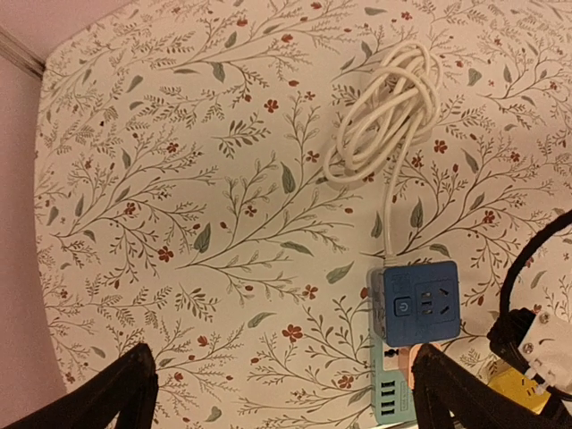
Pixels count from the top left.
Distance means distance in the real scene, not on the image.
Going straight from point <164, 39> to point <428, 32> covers 14.8 inches.
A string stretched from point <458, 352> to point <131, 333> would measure 14.6 inches.
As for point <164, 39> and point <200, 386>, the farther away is point <164, 39>.
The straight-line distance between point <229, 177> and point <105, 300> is 8.7 inches.
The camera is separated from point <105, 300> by 12.7 inches.
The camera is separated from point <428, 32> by 13.0 inches.
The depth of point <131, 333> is 12.3 inches.
